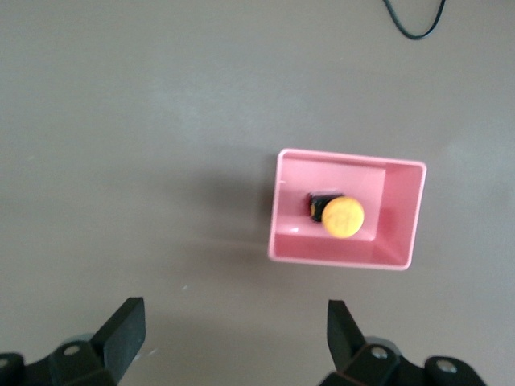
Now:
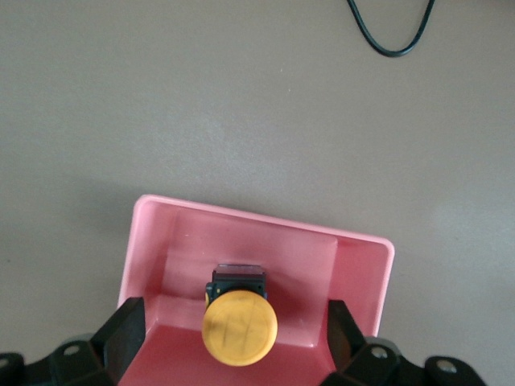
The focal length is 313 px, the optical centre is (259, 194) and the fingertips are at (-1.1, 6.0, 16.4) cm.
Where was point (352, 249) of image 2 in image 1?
[397, 173]
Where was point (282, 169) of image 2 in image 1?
[346, 126]
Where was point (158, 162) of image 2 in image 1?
[265, 130]
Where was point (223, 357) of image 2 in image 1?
[335, 233]
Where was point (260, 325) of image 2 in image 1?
[355, 213]
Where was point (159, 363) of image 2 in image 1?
[287, 249]
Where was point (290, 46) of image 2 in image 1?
[345, 40]
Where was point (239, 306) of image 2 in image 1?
[343, 204]
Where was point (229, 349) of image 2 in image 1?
[339, 228]
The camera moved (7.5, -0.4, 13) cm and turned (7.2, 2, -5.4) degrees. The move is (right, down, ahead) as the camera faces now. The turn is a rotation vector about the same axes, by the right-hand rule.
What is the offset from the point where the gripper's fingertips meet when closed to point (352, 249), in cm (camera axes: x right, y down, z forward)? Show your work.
Same point in image 1: (397, 173)
Lens distortion: small
Corrected for the turn = (397, 173) rotated by (-7.2, -2, 5.4) degrees = (384, 225)
Shift in x = 384 - 352 = 32 px
Pixels from centre = 384 - 259 = 125 px
Depth = (focal length * move right - pixels from centre * move ahead) / shift = (313 * 7.5 - 125 * 13) / 32 = (2347.5 - 1625) / 32 = 722.5 / 32 = 22.6 cm
Right of the camera = (x - centre x) * depth / focal length = (352 - 259) * 22.6 / 313 = 6.7 cm
Down from the camera = (y - centre y) * depth / focal length = (249 - 194) * 22.6 / 313 = 4.0 cm
From the fingertips = (right, down, depth) - fingertips = (6.7, 4.0, 22.6) - (-1.1, 6.0, 16.4) = (7.8, -2.0, 6.2) cm
If I closed now, would that point be between the fingertips? no
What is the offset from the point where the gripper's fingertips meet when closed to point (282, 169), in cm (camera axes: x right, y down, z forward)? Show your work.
Same point in image 1: (346, 126)
Lens distortion: small
Corrected for the turn = (346, 126) rotated by (-7.2, -2, 5.4) degrees = (337, 174)
Shift in x = 337 - 282 = 55 px
Pixels from centre = 337 - 259 = 78 px
Depth = (focal length * move right - pixels from centre * move ahead) / shift = (313 * 7.5 - 78 * 13) / 55 = (2347.5 - 1014) / 55 = 1333.5 / 55 = 24.2 cm
Right of the camera = (x - centre x) * depth / focal length = (282 - 259) * 24.2 / 313 = 1.8 cm
Down from the camera = (y - centre y) * depth / focal length = (169 - 194) * 24.2 / 313 = -1.9 cm
From the fingertips = (right, down, depth) - fingertips = (1.8, -1.9, 24.2) - (-1.1, 6.0, 16.4) = (2.9, -7.9, 7.8) cm
If I closed now, would that point be between the fingertips? no
